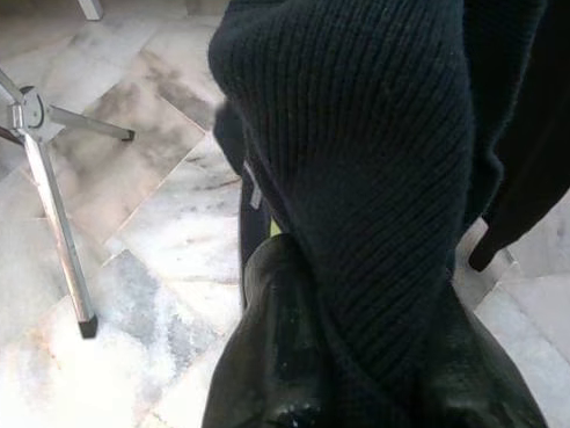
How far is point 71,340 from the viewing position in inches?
31.38

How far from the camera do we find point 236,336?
0.07m

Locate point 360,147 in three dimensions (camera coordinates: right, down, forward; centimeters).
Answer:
(1.0, -0.8, 6.0)

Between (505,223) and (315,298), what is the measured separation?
63.8cm

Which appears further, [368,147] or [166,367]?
[166,367]

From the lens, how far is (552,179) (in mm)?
512

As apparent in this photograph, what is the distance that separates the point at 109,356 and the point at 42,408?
0.394ft

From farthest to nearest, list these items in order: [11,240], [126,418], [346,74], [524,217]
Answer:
[11,240] > [126,418] > [524,217] > [346,74]

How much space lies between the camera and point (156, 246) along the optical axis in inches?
34.58

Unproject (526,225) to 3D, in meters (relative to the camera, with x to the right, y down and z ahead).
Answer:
(0.318, 0.015, 0.605)

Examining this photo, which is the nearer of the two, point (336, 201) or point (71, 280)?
point (336, 201)

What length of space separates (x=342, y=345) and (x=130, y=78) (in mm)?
1204

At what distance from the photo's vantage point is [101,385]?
75.4cm

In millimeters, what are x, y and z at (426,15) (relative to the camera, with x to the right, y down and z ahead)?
(17, -24, 56)

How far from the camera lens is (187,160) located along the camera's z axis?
0.99 meters

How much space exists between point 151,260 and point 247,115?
2.743 ft

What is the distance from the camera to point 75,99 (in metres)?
1.12

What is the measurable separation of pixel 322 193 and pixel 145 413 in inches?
30.02

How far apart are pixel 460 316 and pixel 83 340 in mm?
841

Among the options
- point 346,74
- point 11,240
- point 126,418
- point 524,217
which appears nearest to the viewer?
point 346,74

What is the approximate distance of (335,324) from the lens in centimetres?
6.0

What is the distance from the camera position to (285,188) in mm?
70

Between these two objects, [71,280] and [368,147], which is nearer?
[368,147]
